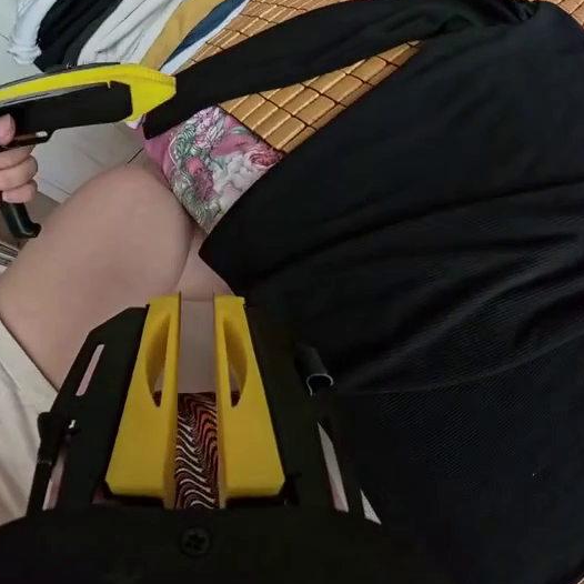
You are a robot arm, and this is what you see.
[request] Roughly how far is point [420, 112] from point [465, 272] in the actual scene, in cm? Round it.
[reply] I'd say 10 cm.
[request] Out of point [233, 74] and point [414, 71], which is closer in?
[reply] Point [414, 71] is in front.
[request] What's the camera's distance to point [361, 197], in cm? Round it.
[reply] Around 19 cm.
[request] the camera and point [465, 272] less than 7 cm apart? Answer yes or no.
[reply] no
